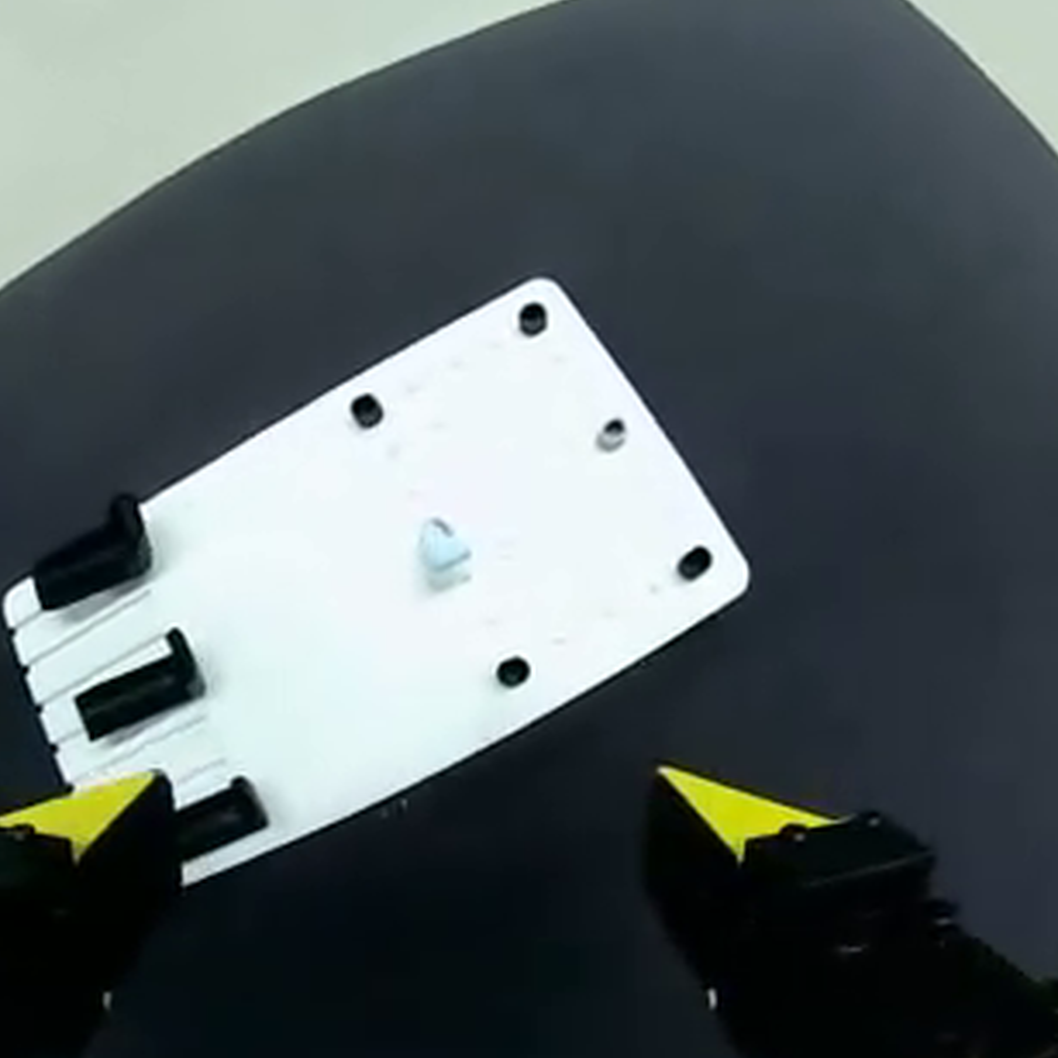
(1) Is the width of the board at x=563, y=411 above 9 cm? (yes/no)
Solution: Yes
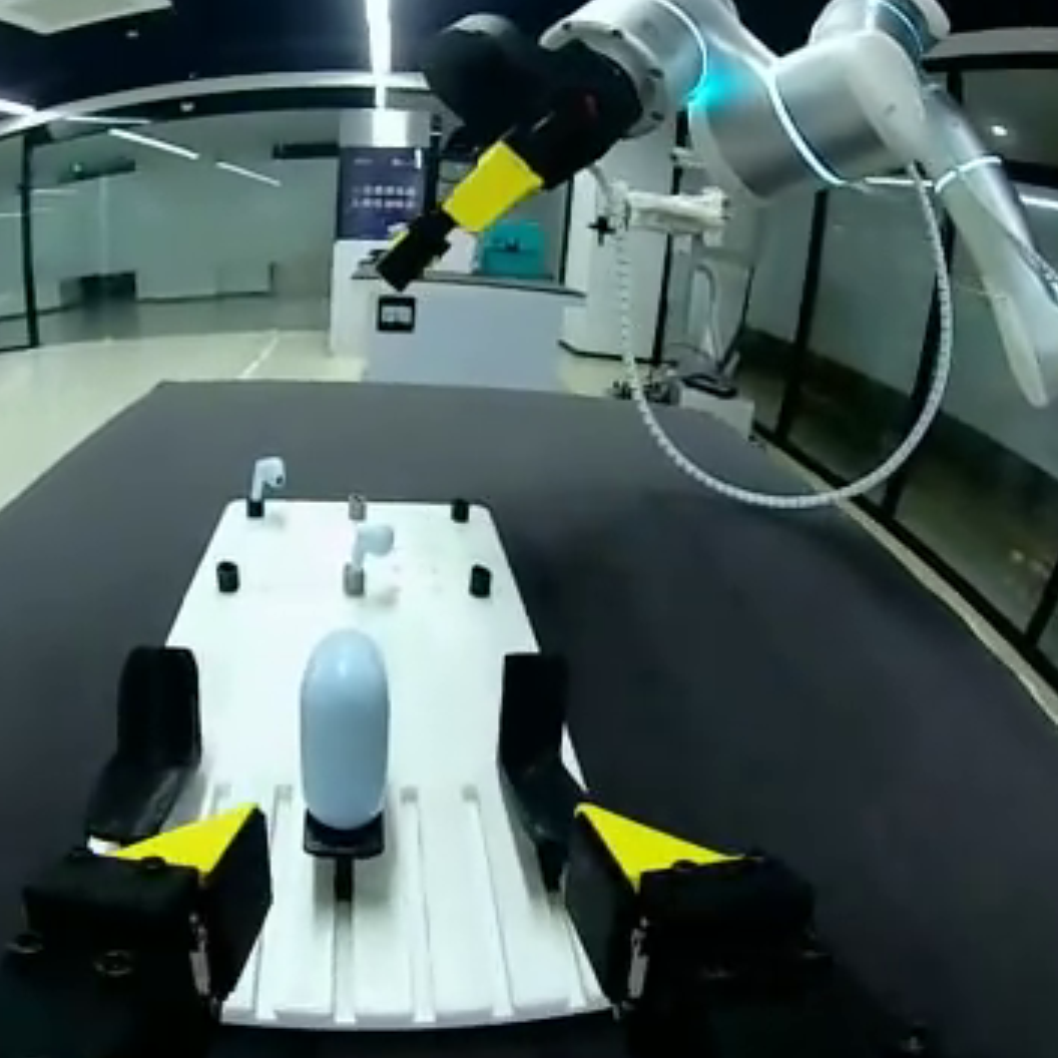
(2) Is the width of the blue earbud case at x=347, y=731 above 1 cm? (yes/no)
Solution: Yes
